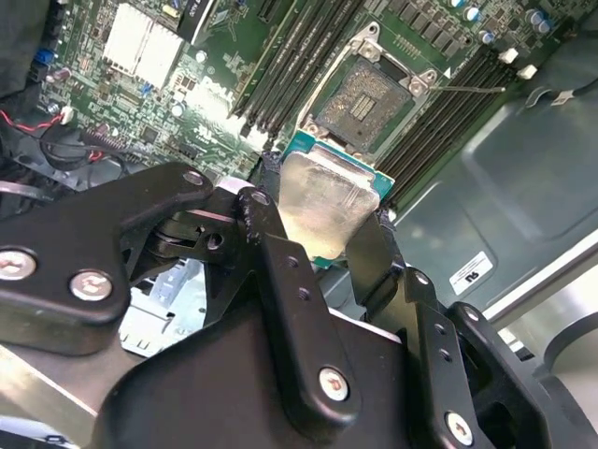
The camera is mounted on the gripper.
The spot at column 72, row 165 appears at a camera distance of 11.8 in.
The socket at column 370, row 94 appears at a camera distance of 11.1 in.
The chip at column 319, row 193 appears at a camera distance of 5.6 in.
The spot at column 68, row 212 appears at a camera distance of 2.8 in.
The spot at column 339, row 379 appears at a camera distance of 2.5 in.
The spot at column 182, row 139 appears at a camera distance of 12.0 in.
